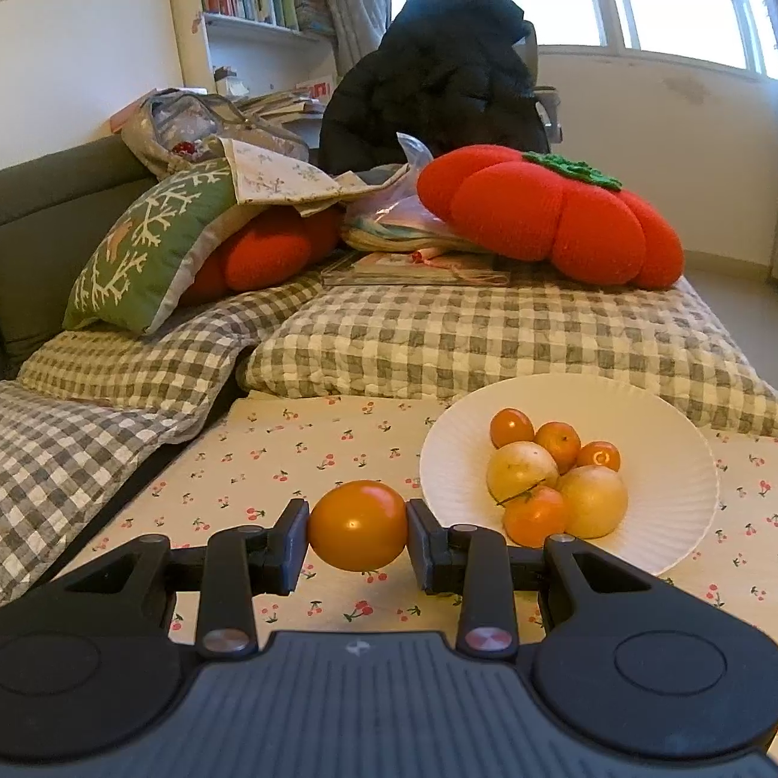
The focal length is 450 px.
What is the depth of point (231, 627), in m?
0.060
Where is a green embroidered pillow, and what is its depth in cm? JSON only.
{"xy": [131, 285], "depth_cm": 50.0}
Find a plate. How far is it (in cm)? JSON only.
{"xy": [670, 474], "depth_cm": 25.0}
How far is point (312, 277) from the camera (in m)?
0.683
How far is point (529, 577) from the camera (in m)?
0.090
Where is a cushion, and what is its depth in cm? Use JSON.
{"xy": [377, 342], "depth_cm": 43.5}
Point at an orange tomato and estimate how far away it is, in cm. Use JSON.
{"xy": [358, 522], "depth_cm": 12.8}
